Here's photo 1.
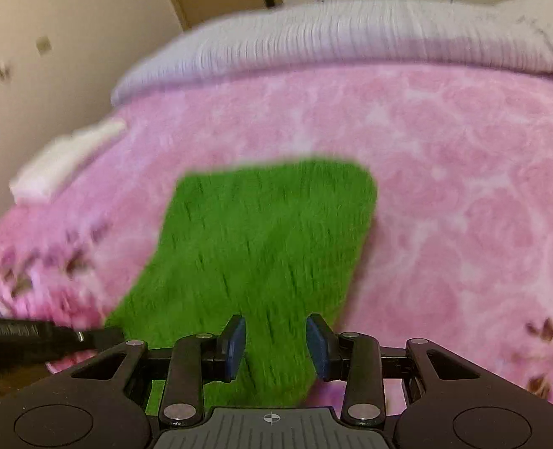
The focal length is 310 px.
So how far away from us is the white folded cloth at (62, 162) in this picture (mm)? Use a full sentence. The camera is separated from the white folded cloth at (62, 162) by 612 mm.
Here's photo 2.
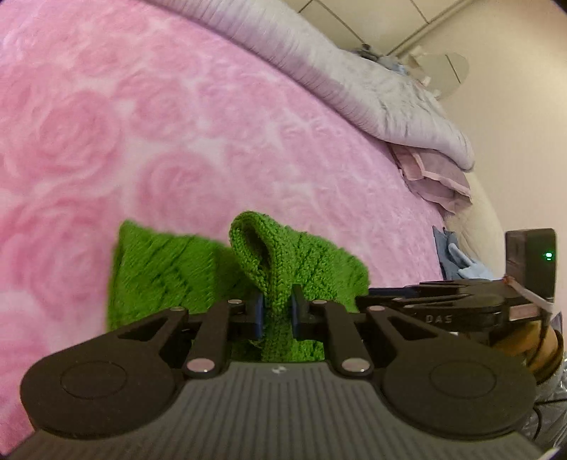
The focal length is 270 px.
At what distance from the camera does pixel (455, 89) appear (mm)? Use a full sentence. Relative to the camera, pixel (455, 89) sits at a depth of 1282 mm.
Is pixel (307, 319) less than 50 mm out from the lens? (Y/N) N.
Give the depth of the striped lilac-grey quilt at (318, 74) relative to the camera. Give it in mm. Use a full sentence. The striped lilac-grey quilt at (318, 74) has a depth from the camera of 569 mm.
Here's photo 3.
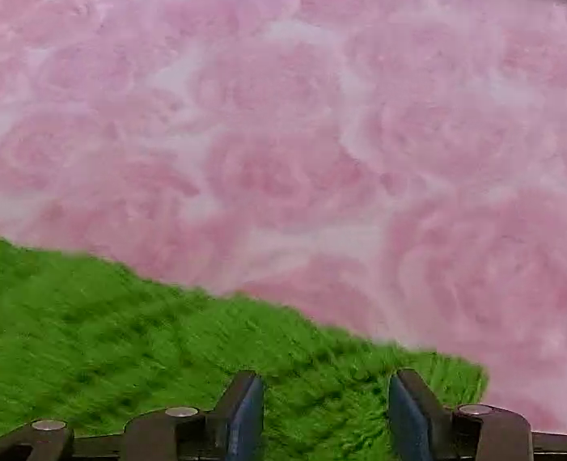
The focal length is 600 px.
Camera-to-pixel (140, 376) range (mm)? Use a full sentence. Measured from the camera, pixel (140, 376) is 160 mm away.
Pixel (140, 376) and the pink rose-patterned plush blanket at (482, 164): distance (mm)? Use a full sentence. The pink rose-patterned plush blanket at (482, 164) lies at a distance from pixel (140, 376) of about 255 mm.
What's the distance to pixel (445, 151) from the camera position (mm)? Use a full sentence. In camera coordinates, pixel (445, 151) has a depth of 357 mm.
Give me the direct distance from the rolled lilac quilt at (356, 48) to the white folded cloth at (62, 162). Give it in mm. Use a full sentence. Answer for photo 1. The direct distance between the rolled lilac quilt at (356, 48) and the white folded cloth at (62, 162) works out to 751 mm.
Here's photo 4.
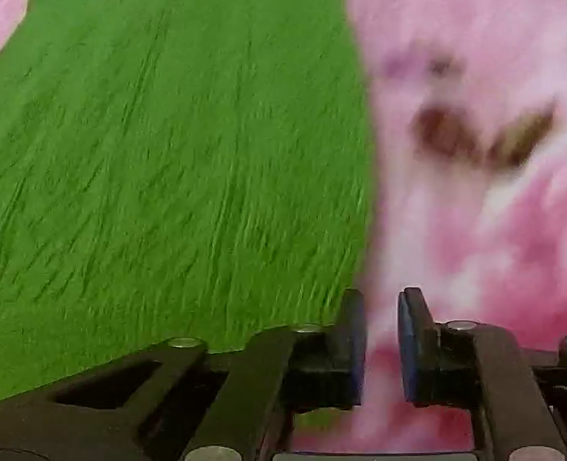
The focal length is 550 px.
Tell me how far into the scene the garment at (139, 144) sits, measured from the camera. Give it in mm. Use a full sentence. From the viewpoint of this photo, the garment at (139, 144) is 315 mm away.
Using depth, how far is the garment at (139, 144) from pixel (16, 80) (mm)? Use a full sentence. Measured in 3D, the distance from the garment at (139, 144) to pixel (16, 80) is 239 mm.
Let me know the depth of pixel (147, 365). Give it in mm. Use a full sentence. The estimated depth of pixel (147, 365) from the camera is 88 mm.
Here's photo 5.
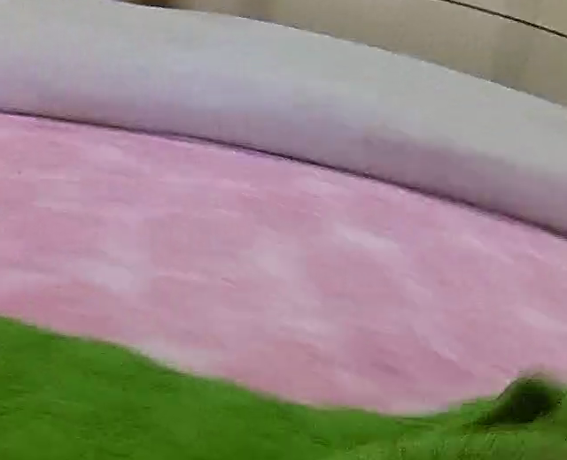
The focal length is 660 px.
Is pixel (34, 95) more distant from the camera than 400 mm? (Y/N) Y.
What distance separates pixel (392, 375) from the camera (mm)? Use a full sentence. Relative to the camera, pixel (392, 375) sits at a depth of 497 mm.
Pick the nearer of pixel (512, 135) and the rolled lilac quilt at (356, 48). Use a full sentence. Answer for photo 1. Of the rolled lilac quilt at (356, 48) and pixel (512, 135), the one nearer the lens is pixel (512, 135).
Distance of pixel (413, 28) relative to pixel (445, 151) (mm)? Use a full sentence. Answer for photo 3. The distance from pixel (445, 151) to pixel (413, 28) is 203 mm.
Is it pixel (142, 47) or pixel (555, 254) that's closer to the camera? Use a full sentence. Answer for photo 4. Of pixel (142, 47) and pixel (555, 254), the one in front from the camera's view is pixel (555, 254).
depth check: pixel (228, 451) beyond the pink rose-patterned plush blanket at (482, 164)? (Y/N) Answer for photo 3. N.
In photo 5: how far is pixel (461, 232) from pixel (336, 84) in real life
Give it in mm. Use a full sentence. Going straight from pixel (336, 84) to pixel (461, 232) covers 291 mm.
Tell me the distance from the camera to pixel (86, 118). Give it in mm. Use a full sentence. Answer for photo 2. Measured from the camera, pixel (86, 118) is 178 mm away.
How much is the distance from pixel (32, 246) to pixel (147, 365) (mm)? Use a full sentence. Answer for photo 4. Pixel (147, 365) lies at a distance from pixel (32, 246) of about 241 mm.
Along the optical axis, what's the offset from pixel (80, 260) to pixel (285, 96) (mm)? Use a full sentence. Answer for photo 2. The distance from the camera to pixel (285, 96) minus the distance to pixel (80, 260) comes out to 366 mm.
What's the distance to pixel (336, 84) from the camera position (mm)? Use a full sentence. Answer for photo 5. Seen from the camera, pixel (336, 84) lies at a depth of 950 mm.
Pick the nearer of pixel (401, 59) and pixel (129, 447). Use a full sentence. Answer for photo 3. Of pixel (401, 59) and pixel (129, 447), the one in front from the camera's view is pixel (129, 447).
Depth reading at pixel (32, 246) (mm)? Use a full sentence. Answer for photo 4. The depth of pixel (32, 246) is 295 mm.
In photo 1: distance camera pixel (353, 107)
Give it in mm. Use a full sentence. The depth of pixel (353, 107) is 517 mm.
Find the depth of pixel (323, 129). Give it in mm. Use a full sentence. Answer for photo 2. The distance from the camera to pixel (323, 129) is 552 mm.
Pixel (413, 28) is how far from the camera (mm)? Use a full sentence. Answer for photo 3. Measured from the camera, pixel (413, 28) is 510 mm away.
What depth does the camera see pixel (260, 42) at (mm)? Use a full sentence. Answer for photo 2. The depth at pixel (260, 42) is 474 mm.
